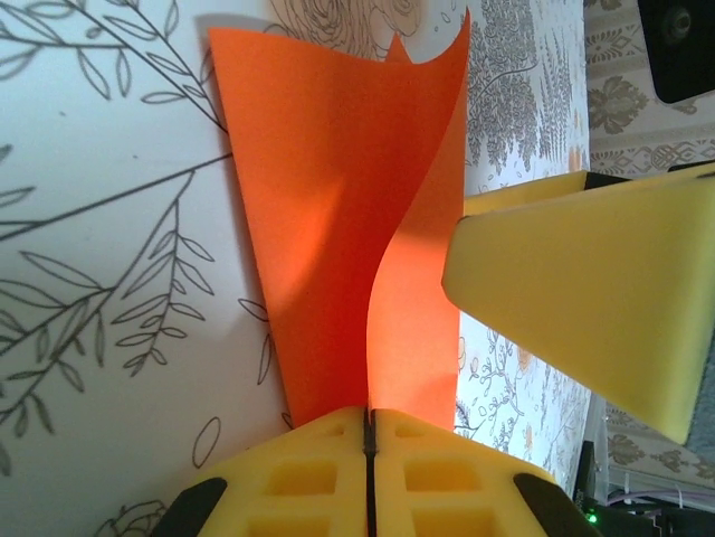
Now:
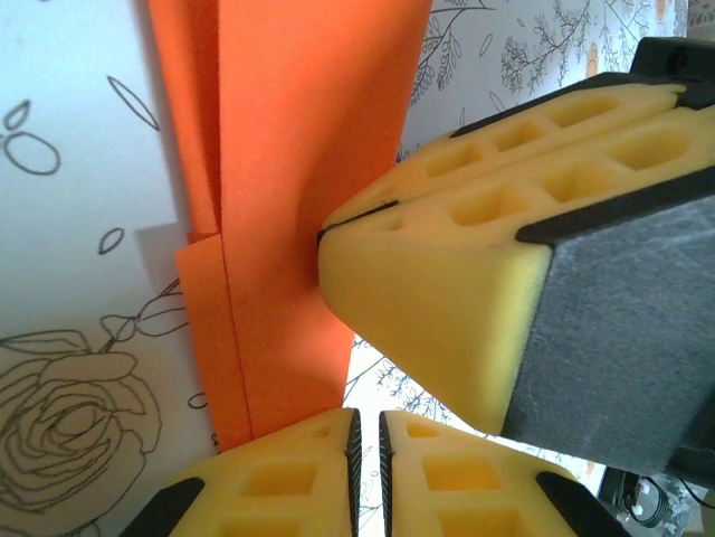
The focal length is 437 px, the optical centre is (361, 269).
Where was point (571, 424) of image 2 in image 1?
out of view
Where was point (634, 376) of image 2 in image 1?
out of view
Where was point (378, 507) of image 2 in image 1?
out of view
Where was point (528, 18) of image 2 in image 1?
hidden
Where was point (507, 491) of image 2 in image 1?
on the gripper
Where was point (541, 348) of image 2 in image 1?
out of view
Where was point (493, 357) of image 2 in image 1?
out of view
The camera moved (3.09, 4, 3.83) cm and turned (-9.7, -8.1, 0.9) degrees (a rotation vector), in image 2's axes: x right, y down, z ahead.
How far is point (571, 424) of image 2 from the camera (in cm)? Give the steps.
In image 1: out of view, so can't triangulate
Estimated depth ≈ 6.8 cm
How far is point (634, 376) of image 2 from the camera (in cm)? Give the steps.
In image 1: out of view, so can't triangulate
Estimated depth ≈ 6.2 cm
